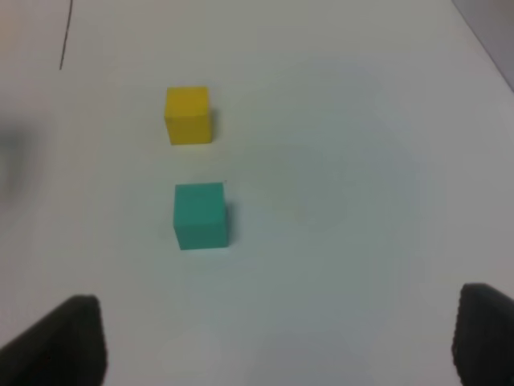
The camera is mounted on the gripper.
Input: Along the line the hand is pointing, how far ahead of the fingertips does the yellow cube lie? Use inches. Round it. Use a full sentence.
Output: In the gripper's forward direction, the gap from the tips to the yellow cube measures 14 in.
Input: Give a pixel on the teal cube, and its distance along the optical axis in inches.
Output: x=199, y=215, 15 in
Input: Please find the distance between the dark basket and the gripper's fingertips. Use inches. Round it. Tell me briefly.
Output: The camera can't see the dark basket from here.
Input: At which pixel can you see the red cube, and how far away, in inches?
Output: I can't tell, because I don't see any red cube.
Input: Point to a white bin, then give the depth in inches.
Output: The camera can't see the white bin from here.
